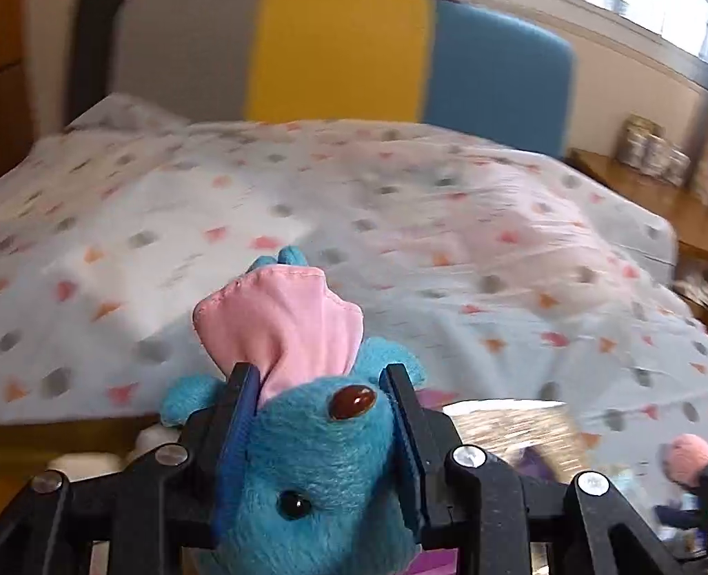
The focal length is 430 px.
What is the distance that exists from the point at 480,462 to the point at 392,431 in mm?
27

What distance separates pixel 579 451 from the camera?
24.4cm

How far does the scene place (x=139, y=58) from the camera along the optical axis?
2.628 ft

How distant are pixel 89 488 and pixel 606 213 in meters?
0.891

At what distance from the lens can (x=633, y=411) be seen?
1.327 feet

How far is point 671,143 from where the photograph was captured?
3.771ft

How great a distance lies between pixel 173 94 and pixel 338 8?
422 millimetres

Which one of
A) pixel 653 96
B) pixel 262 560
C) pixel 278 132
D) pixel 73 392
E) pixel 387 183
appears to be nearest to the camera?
pixel 262 560

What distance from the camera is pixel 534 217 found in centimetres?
60.2

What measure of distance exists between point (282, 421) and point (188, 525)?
38 mm

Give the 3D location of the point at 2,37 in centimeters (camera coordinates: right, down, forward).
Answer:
(-106.7, -75.9, 78.5)

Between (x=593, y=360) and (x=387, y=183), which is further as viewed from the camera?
(x=387, y=183)

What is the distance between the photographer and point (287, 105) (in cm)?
85.5

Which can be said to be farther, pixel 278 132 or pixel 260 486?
pixel 278 132

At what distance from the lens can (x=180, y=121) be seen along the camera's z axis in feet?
2.755

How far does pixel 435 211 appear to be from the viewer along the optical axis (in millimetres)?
666

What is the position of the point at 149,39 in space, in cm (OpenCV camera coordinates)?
(-47.1, -58.1, 78.7)

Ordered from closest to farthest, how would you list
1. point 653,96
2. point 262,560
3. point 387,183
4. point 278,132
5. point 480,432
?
point 262,560, point 480,432, point 387,183, point 278,132, point 653,96

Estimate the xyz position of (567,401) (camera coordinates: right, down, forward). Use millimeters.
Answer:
(229, 123, 402)

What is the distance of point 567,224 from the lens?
2.001 feet

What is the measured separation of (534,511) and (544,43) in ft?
3.480

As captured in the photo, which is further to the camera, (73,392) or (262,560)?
(73,392)

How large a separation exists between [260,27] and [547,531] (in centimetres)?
97.4
